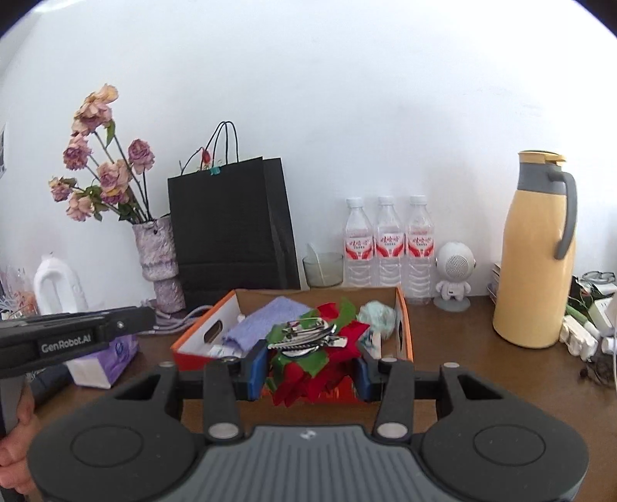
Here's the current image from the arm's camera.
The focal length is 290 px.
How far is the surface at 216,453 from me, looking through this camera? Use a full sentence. From the lens, the surface at 216,453 is about 4.8 cm away.
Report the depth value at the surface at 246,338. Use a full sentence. The distance from the camera to the surface at 246,338 is 39.7 cm.
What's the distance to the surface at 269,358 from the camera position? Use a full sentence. The image puts the surface at 269,358 at a depth of 11.9 cm.
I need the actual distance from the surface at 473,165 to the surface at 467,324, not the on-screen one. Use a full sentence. The real-world distance between the surface at 473,165 and the surface at 467,324 is approximately 31.7 cm.
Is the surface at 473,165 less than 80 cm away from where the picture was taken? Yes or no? Yes.
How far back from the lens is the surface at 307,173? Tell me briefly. The depth of the surface at 307,173 is 57.3 cm.
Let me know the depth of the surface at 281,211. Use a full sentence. Looking through the camera, the surface at 281,211 is about 56.0 cm away.
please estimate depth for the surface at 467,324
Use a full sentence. The distance from the camera to the surface at 467,324 is 46.7 cm.
